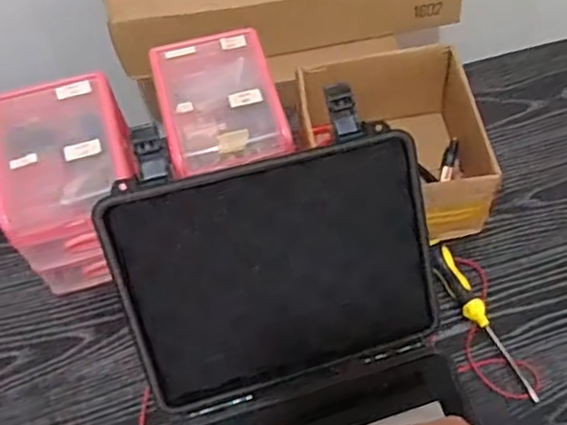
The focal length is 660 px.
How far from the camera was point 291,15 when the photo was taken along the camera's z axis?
1.065 m

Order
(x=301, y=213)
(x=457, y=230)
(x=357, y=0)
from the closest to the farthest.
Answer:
(x=301, y=213)
(x=457, y=230)
(x=357, y=0)

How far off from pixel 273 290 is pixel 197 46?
0.335 m

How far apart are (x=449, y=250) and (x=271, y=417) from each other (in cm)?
28.9

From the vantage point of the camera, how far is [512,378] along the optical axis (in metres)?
0.716

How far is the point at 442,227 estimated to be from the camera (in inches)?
31.15

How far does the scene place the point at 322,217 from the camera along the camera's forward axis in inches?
23.86

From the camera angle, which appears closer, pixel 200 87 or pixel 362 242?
pixel 362 242

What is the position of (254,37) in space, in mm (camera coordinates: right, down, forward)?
(-33, -207, 796)

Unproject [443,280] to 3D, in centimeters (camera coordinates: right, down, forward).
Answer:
(18.7, 8.0, 76.0)

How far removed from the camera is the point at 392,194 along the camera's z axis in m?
0.601

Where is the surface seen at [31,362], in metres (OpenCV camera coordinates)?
(-0.273, 0.164, 0.787)

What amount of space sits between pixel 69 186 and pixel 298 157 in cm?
26.4

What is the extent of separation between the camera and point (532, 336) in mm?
739

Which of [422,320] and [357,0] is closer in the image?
[422,320]

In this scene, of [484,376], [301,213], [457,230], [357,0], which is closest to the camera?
[301,213]

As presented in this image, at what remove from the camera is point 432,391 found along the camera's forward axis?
646 millimetres

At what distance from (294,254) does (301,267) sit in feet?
0.048

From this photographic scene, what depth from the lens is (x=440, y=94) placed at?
85.7 cm

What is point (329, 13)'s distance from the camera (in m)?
1.079

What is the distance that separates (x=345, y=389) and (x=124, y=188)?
28.4 cm

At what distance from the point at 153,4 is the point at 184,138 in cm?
36.4
